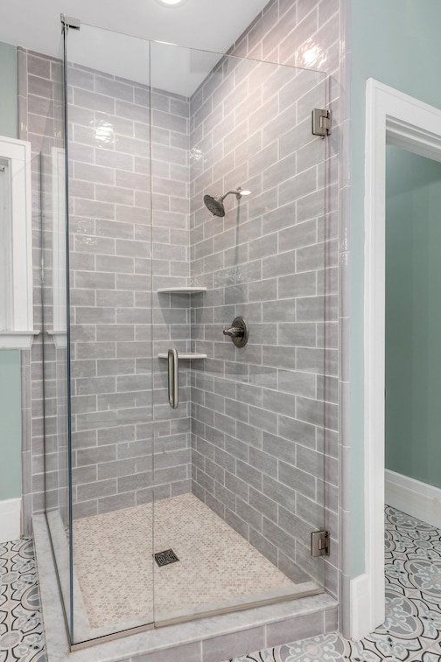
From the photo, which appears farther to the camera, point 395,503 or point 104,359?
point 395,503

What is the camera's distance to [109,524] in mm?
1466

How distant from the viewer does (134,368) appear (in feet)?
4.79

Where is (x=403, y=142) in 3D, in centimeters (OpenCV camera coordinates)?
(78, -80, 175)

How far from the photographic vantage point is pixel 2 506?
206 cm

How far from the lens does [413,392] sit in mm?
2456

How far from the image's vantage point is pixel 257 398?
173 centimetres

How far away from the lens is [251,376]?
1.72m

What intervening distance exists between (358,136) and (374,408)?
0.99m

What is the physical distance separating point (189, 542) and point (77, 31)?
1.99 meters

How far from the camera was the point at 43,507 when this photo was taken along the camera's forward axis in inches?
86.4

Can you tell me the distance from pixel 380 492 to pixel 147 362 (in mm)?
994

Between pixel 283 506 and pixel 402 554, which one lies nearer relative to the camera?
pixel 283 506

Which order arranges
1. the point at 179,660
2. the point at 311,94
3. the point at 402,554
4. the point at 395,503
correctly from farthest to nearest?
the point at 395,503 > the point at 402,554 > the point at 311,94 > the point at 179,660

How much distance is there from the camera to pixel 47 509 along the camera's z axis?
83.2 inches

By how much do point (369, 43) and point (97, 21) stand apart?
1377 mm

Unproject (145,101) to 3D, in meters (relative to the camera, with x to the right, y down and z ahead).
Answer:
(-0.29, -0.88, 1.52)

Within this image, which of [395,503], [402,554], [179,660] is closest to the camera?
[179,660]

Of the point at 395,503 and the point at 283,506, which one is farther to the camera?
the point at 395,503

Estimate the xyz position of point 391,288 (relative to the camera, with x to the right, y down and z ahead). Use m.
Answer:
(1.08, -0.27, 2.59)

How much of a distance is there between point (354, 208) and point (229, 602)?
1.48 metres

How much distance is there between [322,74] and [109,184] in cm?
90

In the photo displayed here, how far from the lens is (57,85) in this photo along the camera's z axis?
1.60 meters
